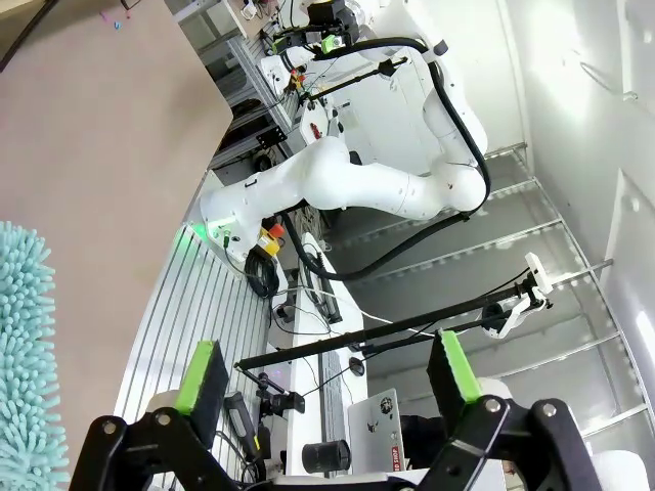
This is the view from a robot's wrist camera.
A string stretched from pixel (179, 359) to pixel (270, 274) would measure 0.497 metres.
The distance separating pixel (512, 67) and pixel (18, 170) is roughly 3.899 metres.
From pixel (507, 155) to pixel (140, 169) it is 4.015 metres.
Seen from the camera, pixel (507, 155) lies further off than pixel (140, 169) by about 3.162 metres.
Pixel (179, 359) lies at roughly 0.705 metres from the camera.
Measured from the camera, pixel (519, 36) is 2.672 metres away.
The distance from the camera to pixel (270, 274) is 1.163 metres.
